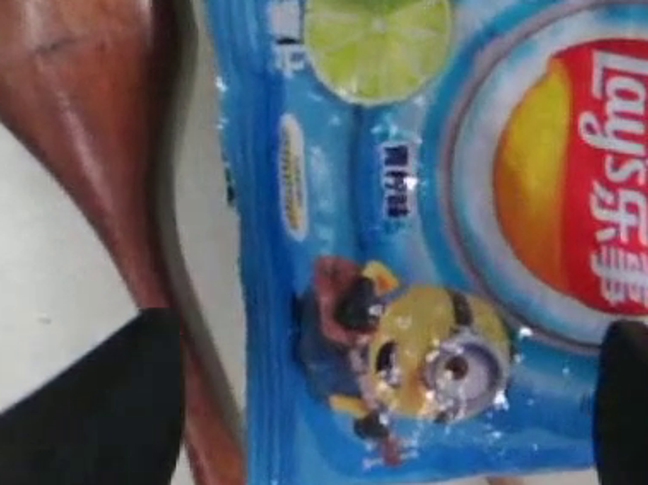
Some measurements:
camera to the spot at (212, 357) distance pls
18.1 centimeters
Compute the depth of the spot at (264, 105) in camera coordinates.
13.4 centimeters
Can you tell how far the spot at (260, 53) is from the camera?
13.0 centimeters
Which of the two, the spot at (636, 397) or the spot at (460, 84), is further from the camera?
the spot at (460, 84)
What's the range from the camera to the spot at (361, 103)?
12.9 centimeters
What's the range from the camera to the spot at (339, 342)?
14.2 centimeters
